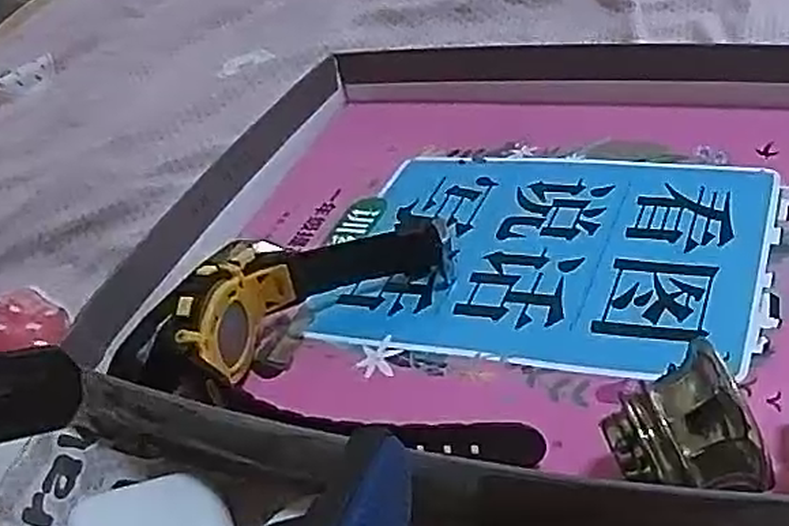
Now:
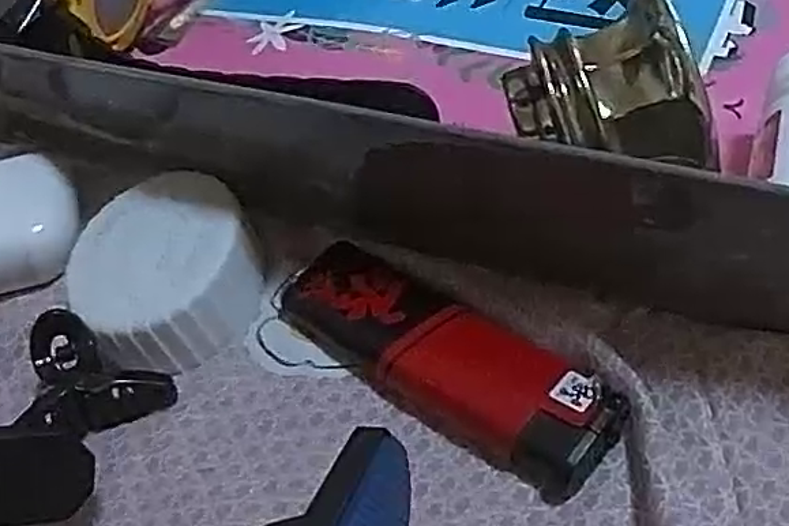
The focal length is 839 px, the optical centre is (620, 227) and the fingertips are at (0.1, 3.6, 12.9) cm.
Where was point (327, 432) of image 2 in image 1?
out of view
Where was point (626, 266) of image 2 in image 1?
out of view
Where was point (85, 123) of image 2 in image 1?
[221, 448]
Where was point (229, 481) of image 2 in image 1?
out of view
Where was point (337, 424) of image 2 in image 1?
out of view
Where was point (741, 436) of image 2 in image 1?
out of view
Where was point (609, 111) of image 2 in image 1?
[687, 451]
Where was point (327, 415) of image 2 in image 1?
out of view
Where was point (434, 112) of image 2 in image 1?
[542, 447]
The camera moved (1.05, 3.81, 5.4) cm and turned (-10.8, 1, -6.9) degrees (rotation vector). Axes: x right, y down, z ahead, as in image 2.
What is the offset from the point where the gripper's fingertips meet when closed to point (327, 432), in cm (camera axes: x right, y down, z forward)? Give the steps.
Match in image 1: out of view, so can't triangulate
Depth by eye ≈ 15.7 cm
Right of the camera ≈ -5.8 cm
Down from the camera ≈ 4.1 cm
Offset = (right, down, depth) - fingertips = (-5.8, 4.1, 15.7) - (0.1, 3.6, 12.9) = (-5.9, 0.5, 2.8) cm
Between the fingers? no
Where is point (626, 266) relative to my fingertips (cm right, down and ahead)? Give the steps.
Match in image 1: out of view, so can't triangulate
Depth by eye ≈ 16.2 cm
Right of the camera = (x - centre x) · depth / focal length = (626 - 620) · 16.2 / 839 = 0.1 cm
Down from the camera = (y - centre y) · depth / focal length = (266 - 227) · 16.2 / 839 = 0.8 cm
Offset = (right, down, depth) - fingertips = (0.1, 0.8, 16.2) - (0.1, 3.6, 12.9) = (0.0, -2.8, 3.3) cm
Between the fingers? no
